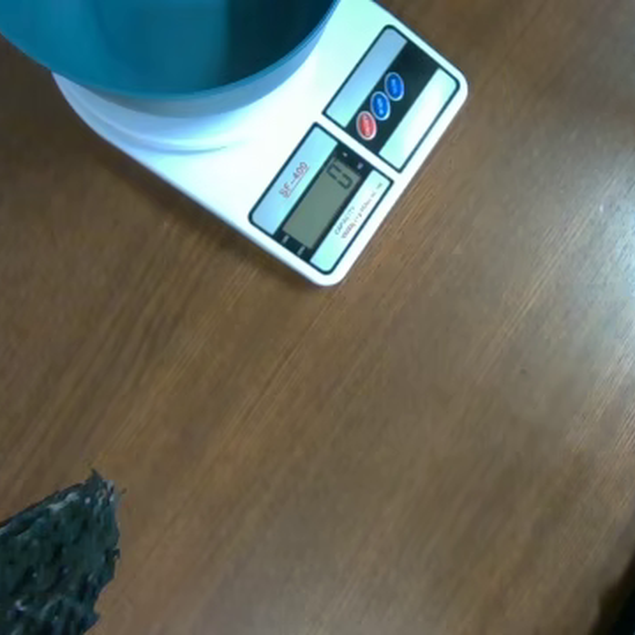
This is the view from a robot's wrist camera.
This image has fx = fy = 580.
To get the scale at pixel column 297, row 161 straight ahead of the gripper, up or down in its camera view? Up.
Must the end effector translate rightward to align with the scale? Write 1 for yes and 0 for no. 0
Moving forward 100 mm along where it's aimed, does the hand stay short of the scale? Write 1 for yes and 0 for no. 1
